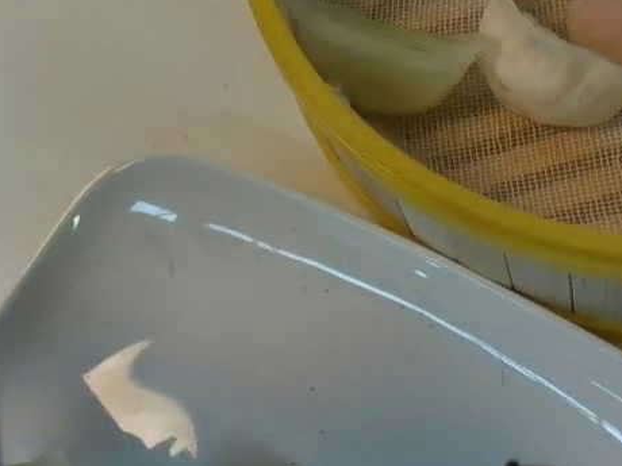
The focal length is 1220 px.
1. what depth is pixel 528,373 at
Give it in m. A rough figure will do.
~0.36m
2. How far away does pixel 242,47 sit from the point where this was shot? Give it in m. A rough figure will do.
~0.43m
3. the depth at pixel 290,272? Give it in m. A rough figure will do.
~0.39m
4. How far apart are pixel 118,56 and pixel 242,47 in real space, point to point? Give it in m. A rough figure will do.
~0.05m
